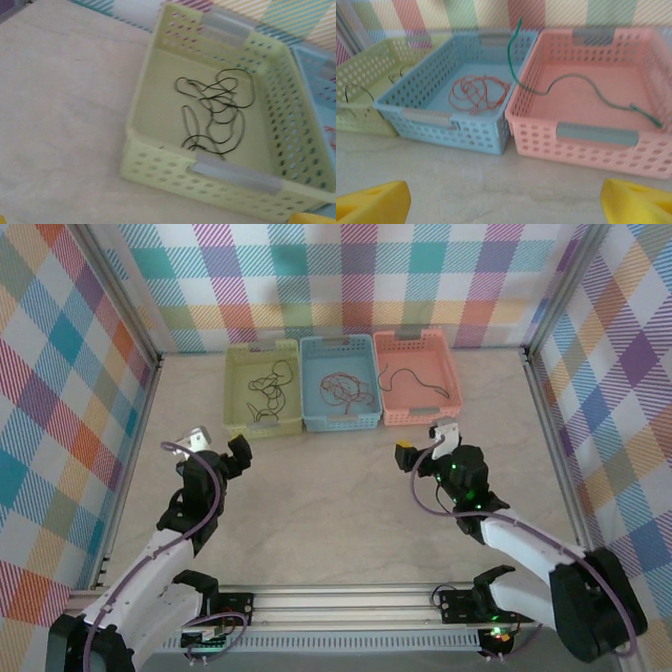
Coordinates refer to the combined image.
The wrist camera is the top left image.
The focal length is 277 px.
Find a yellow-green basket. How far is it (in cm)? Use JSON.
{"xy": [162, 170], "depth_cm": 26.1}
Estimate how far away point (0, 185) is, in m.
0.26
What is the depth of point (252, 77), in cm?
48.0
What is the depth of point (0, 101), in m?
0.32
